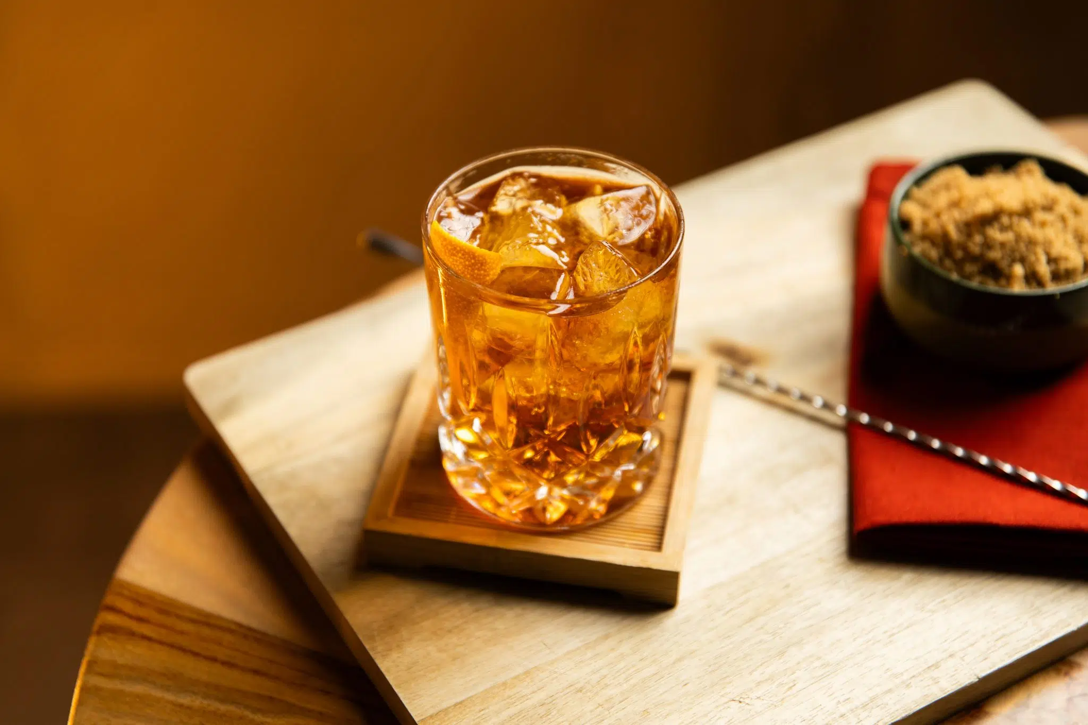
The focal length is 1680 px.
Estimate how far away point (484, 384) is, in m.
0.541
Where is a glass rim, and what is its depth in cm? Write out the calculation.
Location: (551, 150)
Opposite edges: (420, 224), (683, 226)
Apparent span = √((683 - 420)² + (226 - 224)²) = 263 px
Physical span ≈ 8.6 cm
Distance = focal length · physical span / apparent span = 1680 · 8.6 / 263 = 54.9 cm
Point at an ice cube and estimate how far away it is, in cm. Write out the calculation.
Location: (526, 223)
Opposite edges: (515, 173), (536, 266)
Apparent span = √((536 - 515)² + (266 - 173)²) = 95 px
Physical span ≈ 3.1 cm
Distance = focal length · physical span / apparent span = 1680 · 3.1 / 95 = 54.8 cm
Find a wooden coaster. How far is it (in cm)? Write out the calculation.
Location: (562, 559)
Opposite edges: (367, 513), (693, 497)
Apparent span = √((693 - 367)² + (513 - 497)²) = 326 px
Physical span ≈ 10.9 cm
Distance = focal length · physical span / apparent span = 1680 · 10.9 / 326 = 56.2 cm
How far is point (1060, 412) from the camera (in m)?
0.601
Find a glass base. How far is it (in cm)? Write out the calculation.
Location: (547, 475)
Opposite edges: (447, 473), (652, 479)
Apparent span = √((652 - 447)² + (479 - 473)²) = 205 px
Physical span ≈ 6.9 cm
Distance = focal length · physical span / apparent span = 1680 · 6.9 / 205 = 56.5 cm
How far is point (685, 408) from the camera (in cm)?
60.3
